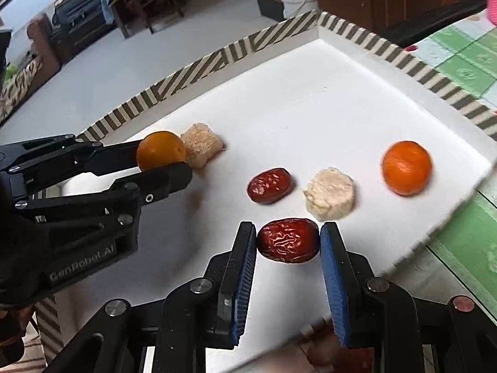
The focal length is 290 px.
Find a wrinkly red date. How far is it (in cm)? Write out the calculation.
Pixel: (287, 239)
Opposite edges: (288, 218), (288, 263)
Apparent size = 263 - 218 = 45 px
Actual size ≈ 1.9 cm
Distance = focal length · actual size / apparent size = 290 · 1.9 / 45 = 12.2 cm
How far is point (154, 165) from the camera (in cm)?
16.6
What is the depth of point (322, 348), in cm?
12.8
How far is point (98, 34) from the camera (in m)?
3.203
